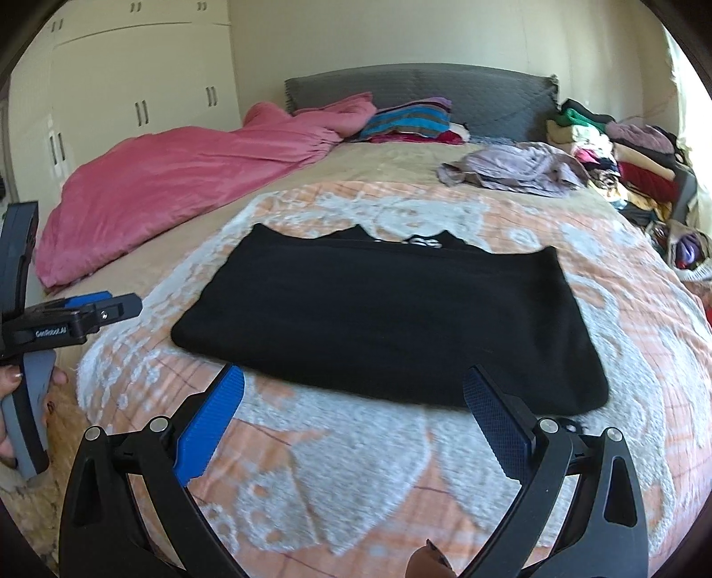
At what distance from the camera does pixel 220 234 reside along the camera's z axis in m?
0.49

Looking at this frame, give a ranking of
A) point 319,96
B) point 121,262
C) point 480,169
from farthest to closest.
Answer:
point 319,96 → point 480,169 → point 121,262

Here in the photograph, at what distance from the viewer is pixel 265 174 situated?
856 mm

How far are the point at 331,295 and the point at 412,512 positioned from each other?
207 millimetres

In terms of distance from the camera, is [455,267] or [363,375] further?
[455,267]

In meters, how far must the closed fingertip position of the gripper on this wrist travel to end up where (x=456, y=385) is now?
0.09

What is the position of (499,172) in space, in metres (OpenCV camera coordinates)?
(0.409, -0.337, 0.638)

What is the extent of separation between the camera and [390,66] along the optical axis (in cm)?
157.1

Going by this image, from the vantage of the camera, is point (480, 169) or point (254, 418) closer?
point (254, 418)

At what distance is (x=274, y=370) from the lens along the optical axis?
8.36 inches

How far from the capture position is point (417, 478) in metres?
0.14

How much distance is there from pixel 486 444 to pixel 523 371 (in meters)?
0.06

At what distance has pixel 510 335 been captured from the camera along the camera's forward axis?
0.652ft

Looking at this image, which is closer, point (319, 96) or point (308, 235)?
point (308, 235)

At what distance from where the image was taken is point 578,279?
28.3 centimetres

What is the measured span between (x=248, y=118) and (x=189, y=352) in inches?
62.88

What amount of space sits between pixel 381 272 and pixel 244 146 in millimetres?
785

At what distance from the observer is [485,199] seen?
539 millimetres

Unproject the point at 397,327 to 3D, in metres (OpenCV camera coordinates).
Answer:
(0.036, 0.029, 0.224)

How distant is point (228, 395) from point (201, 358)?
179mm

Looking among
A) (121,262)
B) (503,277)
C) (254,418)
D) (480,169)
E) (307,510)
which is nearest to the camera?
(307,510)

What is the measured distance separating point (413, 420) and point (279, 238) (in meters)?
0.30

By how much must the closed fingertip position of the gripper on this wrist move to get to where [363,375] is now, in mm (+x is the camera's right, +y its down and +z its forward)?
(6, 24, 64)

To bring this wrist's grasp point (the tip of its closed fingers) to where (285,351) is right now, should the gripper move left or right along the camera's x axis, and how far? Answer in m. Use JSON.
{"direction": "left", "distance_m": 0.058}

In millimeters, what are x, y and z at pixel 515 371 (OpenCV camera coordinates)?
(121, 59, 172)

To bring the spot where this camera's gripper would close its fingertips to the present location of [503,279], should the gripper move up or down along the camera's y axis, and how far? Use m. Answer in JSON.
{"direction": "up", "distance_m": 0.050}

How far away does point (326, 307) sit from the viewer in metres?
0.26
